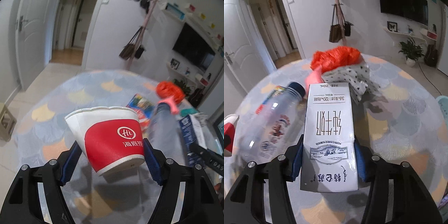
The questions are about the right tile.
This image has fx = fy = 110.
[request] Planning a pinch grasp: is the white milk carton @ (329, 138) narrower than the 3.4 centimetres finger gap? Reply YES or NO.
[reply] NO
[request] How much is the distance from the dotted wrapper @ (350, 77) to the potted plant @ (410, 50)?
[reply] 193.3 centimetres
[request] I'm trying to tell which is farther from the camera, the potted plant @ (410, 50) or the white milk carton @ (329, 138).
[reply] The potted plant
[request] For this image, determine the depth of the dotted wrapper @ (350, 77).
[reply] 13.1 centimetres
